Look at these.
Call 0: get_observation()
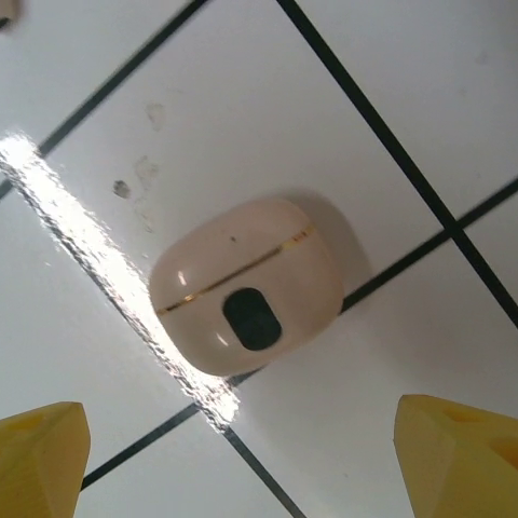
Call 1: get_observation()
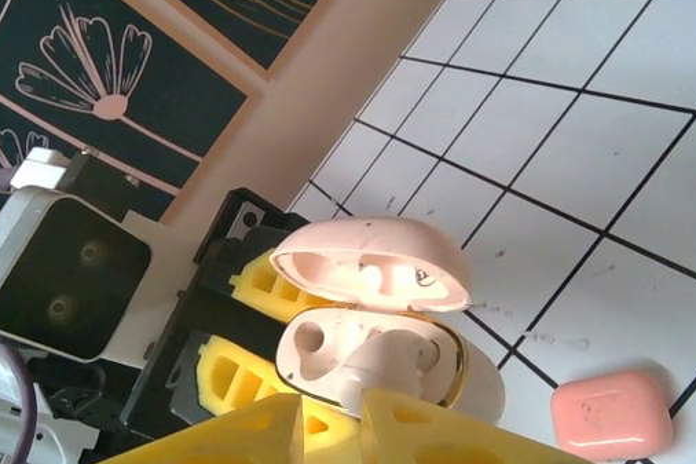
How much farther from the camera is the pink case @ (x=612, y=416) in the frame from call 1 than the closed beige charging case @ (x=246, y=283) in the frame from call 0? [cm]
16.7 centimetres
